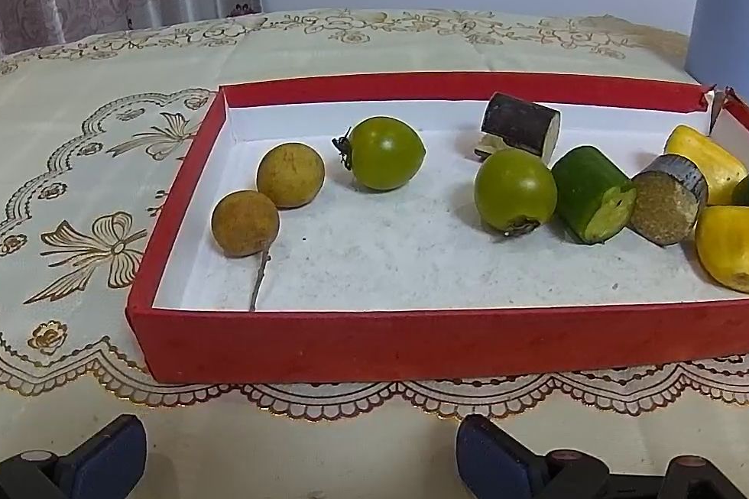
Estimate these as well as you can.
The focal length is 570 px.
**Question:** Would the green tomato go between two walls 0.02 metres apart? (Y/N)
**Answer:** N

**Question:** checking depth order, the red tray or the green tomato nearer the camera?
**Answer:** the red tray

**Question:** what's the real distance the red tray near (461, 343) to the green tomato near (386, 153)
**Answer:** 0.113 metres

